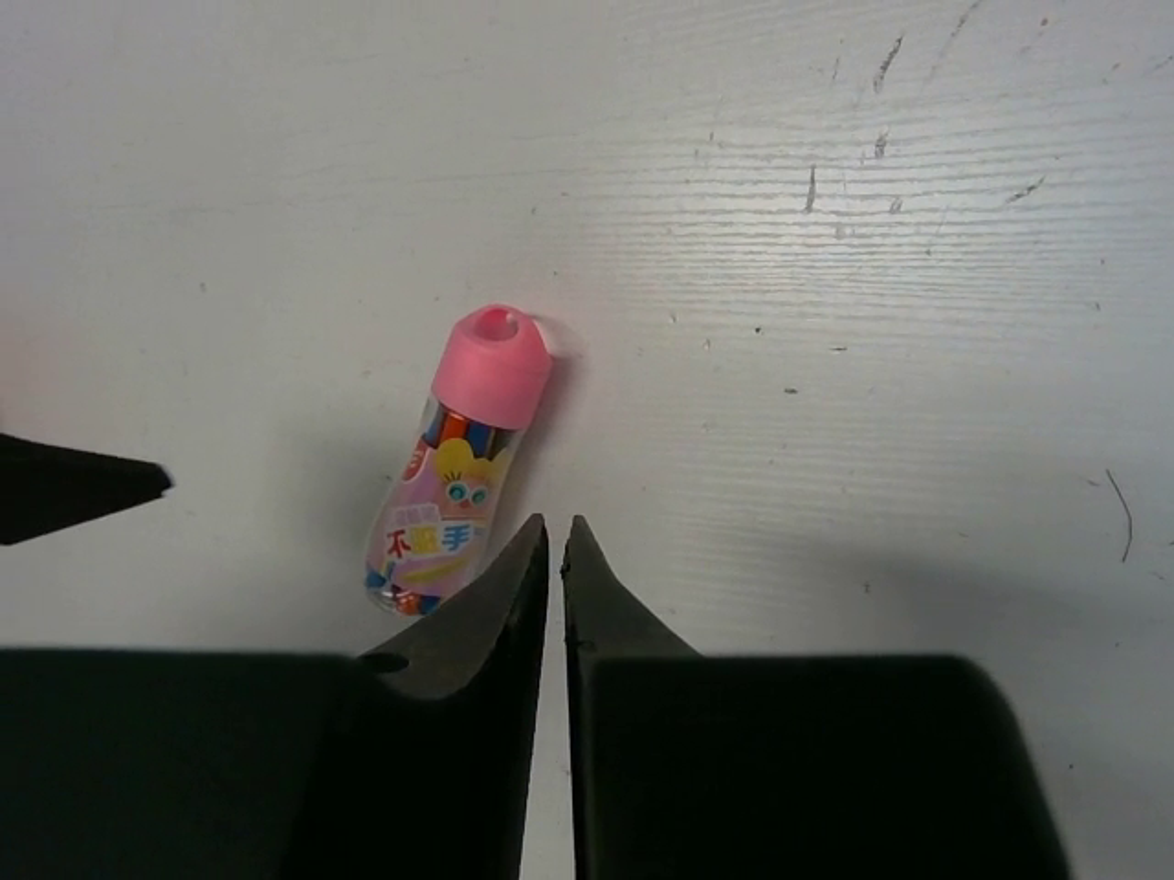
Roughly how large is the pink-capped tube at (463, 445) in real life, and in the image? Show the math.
Actual span ≈ 13.3 cm
Endpoints: (401, 611), (514, 309)
Span in pixels = √((514 - 401)² + (611 - 309)²) = 322 px
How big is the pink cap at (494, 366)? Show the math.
Actual span ≈ 4.6 cm
Endpoints: (475, 418), (517, 310)
Span in pixels = √((517 - 475)² + (418 - 310)²) = 116 px
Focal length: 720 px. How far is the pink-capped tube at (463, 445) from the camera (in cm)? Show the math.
Depth = focal length · actual span / span in pixels = 720 · 13.3 / 322 = 29.7 cm
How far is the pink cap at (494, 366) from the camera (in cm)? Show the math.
Depth = focal length · actual span / span in pixels = 720 · 4.6 / 116 = 28.6 cm
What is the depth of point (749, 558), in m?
0.269
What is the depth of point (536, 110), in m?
0.288
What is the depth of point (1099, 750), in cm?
22.4
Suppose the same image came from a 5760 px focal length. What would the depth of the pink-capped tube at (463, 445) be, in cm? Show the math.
Depth = focal length · actual span / span in pixels = 5760 · 13.3 / 322 = 237.9 cm
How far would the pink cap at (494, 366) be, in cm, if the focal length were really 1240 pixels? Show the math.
Depth = focal length · actual span / span in pixels = 1240 · 4.6 / 116 = 49.2 cm
